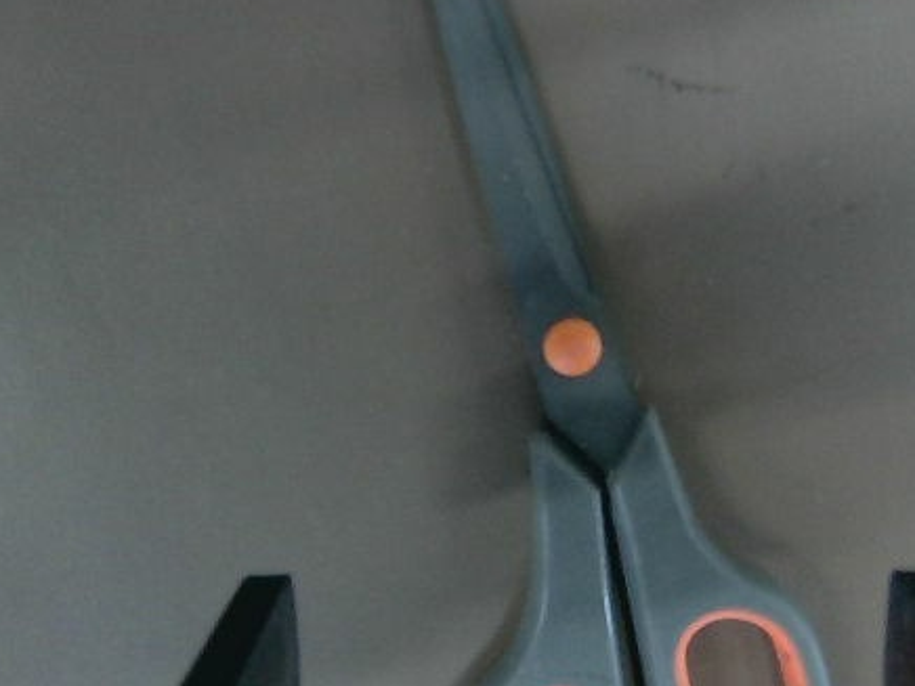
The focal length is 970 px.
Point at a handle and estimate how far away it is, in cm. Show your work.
Position in the image: (683, 586)
Edges: (637, 632), (795, 608)
Span in pixels = √((795 - 637)² + (632 - 608)²) = 160 px
Physical span ≈ 3.0 cm
Distance = focal length × physical span / span in pixels = 970 × 3.0 / 160 = 18.2 cm
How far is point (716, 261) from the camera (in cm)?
17.4
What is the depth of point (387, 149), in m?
0.168
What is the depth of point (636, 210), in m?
0.172
